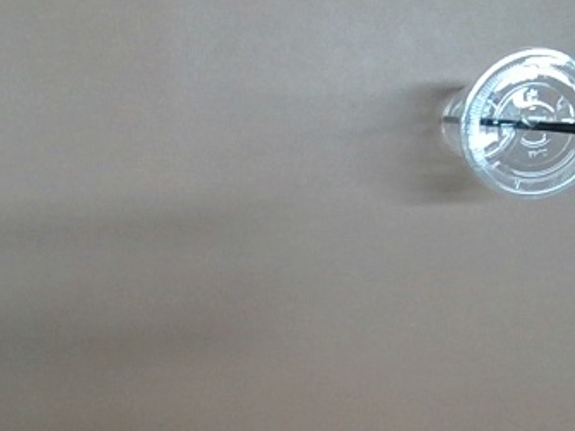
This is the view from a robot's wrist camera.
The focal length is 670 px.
Depth reading at the spot at [364, 36]?
(1) 16 in
(2) 22 in
2
Report the point-to-point distance between the spot at [110, 275] and the spot at [145, 402].
(1) 10 in
(2) 22 in
(3) 5 in
(4) 46 in
3
distance camera the spot at [145, 402]
(1) 36 in
(2) 24 in
2
